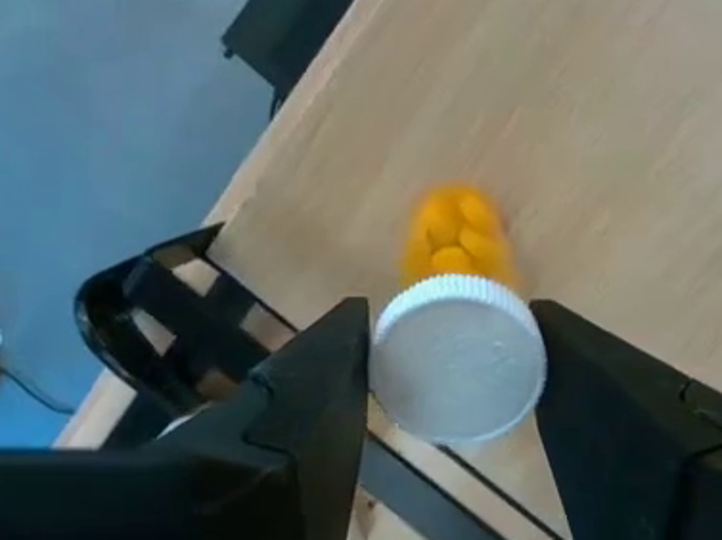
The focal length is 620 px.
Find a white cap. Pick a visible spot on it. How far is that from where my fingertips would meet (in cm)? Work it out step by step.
Where the fingertips would meet: pixel (460, 330), depth ~ 11.0 cm
White cap: pixel (460, 357), depth ~ 9.2 cm
Ahead = object depth - fingertip depth = 9.2 - 11.0 = -1.8 cm
Right of the fingertips ~ -0.2 cm
Down from the fingertips ~ 0.1 cm
Straight-line distance = sqrt(ahead**2 + right**2 + down**2) = sqrt((-1.8)**2 + (-0.2)**2 + 0.1**2) = 1.8 cm
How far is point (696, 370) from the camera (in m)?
0.147
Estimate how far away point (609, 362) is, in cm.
8.0
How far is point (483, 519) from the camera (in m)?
0.133
